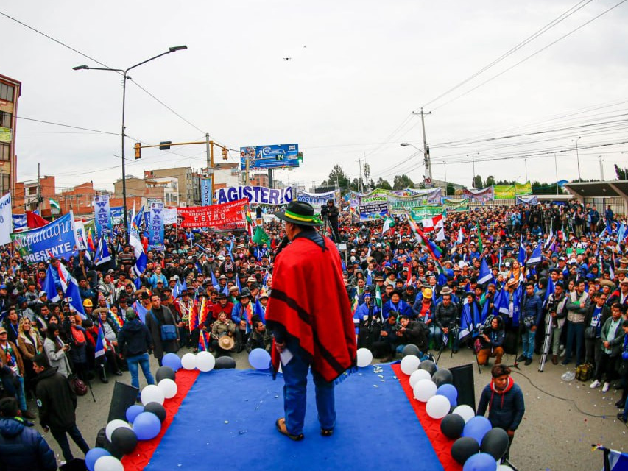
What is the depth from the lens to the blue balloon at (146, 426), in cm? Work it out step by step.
Opposite edges: (132, 425), (161, 425)
Physical span across the line of sight ~ 28.8 cm
Span in the image = 161 - 132 = 29 px
Focal length ~ 490 px
Distance = focal length * physical span / span in the image = 490 * 28.8 / 29 = 486.6 cm
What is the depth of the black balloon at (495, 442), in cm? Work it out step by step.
Opposite edges: (503, 430), (491, 455)
Physical span across the line of sight ~ 25.8 cm
Span in the image = sqrt((503 - 491)**2 + (455 - 430)**2) = 28 px
Distance = focal length * physical span / span in the image = 490 * 25.8 / 28 = 451.5 cm
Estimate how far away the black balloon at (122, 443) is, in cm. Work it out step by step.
Opposite edges: (120, 426), (120, 456)
Physical span across the line of sight ~ 27.7 cm
Span in the image = 456 - 426 = 30 px
Distance = focal length * physical span / span in the image = 490 * 27.7 / 30 = 452.4 cm
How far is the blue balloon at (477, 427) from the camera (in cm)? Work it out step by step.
Opposite edges: (466, 422), (489, 430)
Physical span across the line of sight ~ 24.3 cm
Span in the image = sqrt((489 - 466)**2 + (430 - 422)**2) = 24 px
Distance = focal length * physical span / span in the image = 490 * 24.3 / 24 = 496.1 cm
